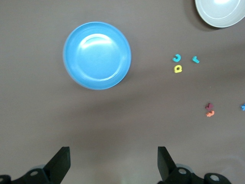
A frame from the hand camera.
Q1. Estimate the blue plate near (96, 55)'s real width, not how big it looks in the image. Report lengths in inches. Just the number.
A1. 8.0

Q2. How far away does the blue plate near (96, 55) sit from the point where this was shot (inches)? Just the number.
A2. 18.1

